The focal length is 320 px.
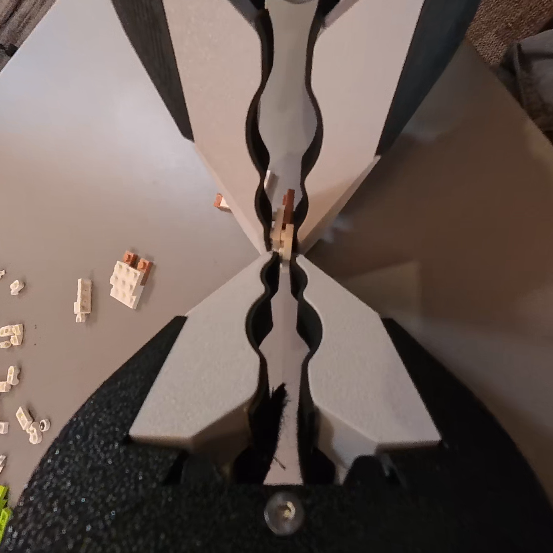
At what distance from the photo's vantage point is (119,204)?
234 mm

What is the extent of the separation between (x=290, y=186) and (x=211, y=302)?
0.094 m

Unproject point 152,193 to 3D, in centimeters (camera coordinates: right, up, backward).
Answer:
(-8.3, 5.5, -22.0)

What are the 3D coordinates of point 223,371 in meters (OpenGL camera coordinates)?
(-0.013, -0.023, -0.077)

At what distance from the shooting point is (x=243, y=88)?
98 millimetres

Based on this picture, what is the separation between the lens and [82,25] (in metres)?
0.296

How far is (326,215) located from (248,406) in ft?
0.274

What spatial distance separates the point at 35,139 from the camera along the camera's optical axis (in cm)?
30.3

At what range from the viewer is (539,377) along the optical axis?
0.365 feet

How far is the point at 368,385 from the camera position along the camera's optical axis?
2.90 inches

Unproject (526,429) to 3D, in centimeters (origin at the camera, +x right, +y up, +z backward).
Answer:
(8.8, -5.4, -11.0)

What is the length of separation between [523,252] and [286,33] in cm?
17.0

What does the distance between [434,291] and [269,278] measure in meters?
0.069

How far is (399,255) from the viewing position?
0.461 feet

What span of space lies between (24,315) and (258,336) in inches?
10.24

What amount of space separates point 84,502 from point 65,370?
218 millimetres

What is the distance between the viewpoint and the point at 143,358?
0.081 m

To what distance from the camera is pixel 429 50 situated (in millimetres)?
87
